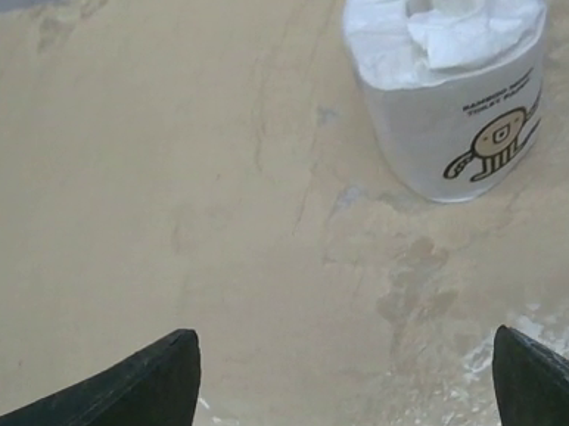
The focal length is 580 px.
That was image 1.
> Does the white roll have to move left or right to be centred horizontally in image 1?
Left.
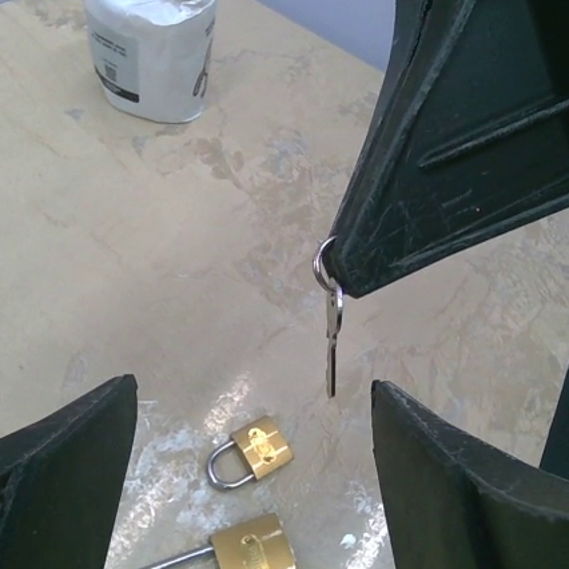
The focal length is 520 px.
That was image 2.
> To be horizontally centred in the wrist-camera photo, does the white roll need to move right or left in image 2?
Right.
